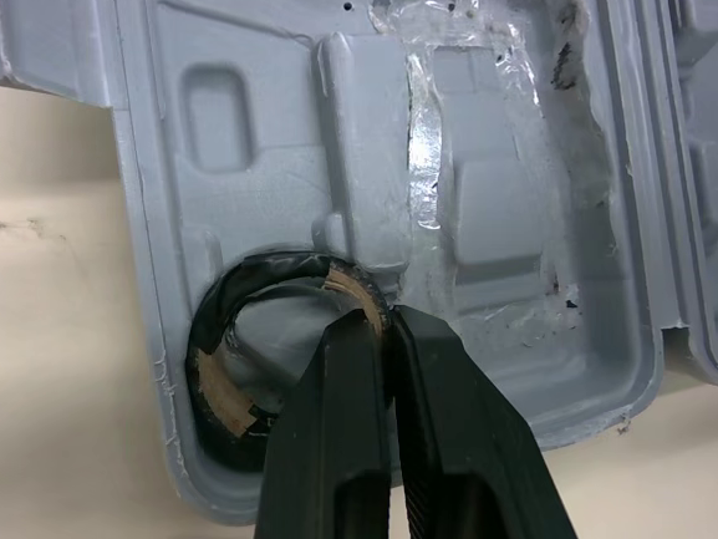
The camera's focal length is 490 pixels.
| pixel x=421, y=233 z distance from camera | 11.6 cm |
| extra depth of pixel x=576, y=98 over pixel x=57, y=513 | 2.5 cm |
| pixel x=232, y=127-pixel x=601, y=108 closer to camera | pixel x=232, y=127 |
| range to pixel x=560, y=354 | 12.8 cm |
| pixel x=489, y=309 camera range | 12.2 cm |
